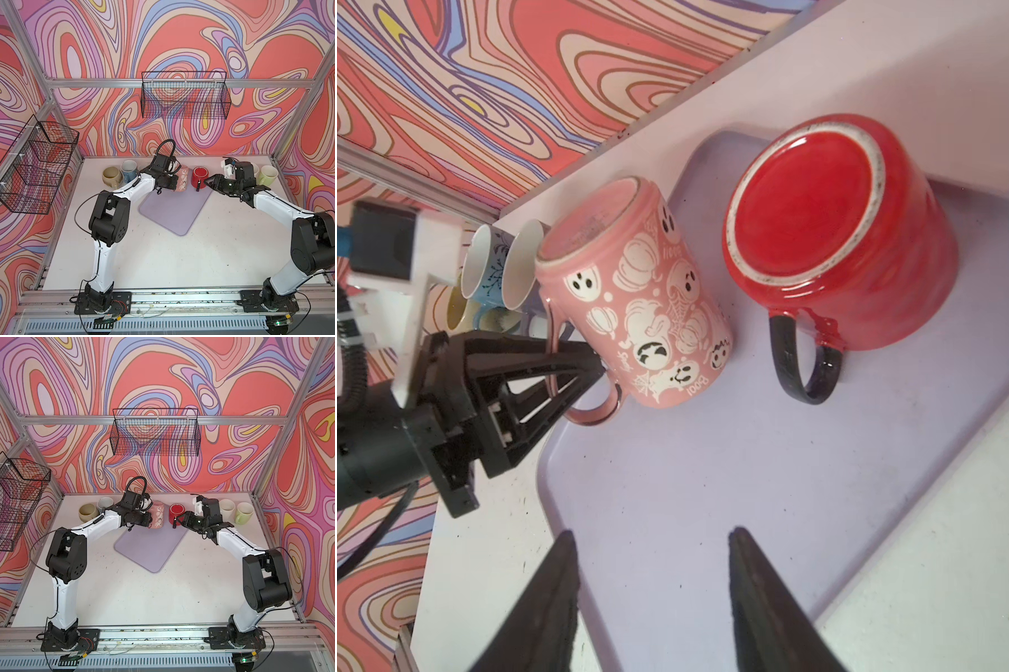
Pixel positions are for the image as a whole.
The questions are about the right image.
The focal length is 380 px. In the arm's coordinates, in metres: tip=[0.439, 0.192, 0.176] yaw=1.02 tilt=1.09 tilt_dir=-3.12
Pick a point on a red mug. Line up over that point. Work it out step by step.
Red mug: at (844, 233)
Going straight down, the gripper lands at: (857, 516)
Error right in the picture ≈ 0.044 m (as if seen from straight overhead; perspective puts the point's pixel left of the landing spot)
Error up in the picture ≈ 0.100 m
Picture right, in the arm's axes = (cos(yaw), sin(yaw)) = (cos(1.02), sin(1.02)) = (0.523, 0.852)
Picture up, in the arm's axes = (-sin(yaw), cos(yaw)) = (-0.852, 0.523)
Move = error right × picture right + error up × picture up = 0.044 × (0.523, 0.852) + 0.100 × (-0.852, 0.523) = (-0.062, 0.090) m
New position = tip + move = (0.439, 0.192) + (-0.062, 0.090) = (0.377, 0.282) m
Distance to move = √((-0.062)² + 0.090²) = 0.109 m
Already lined up (within 0.02 m)? 0.109 ≥ 0.02, so no
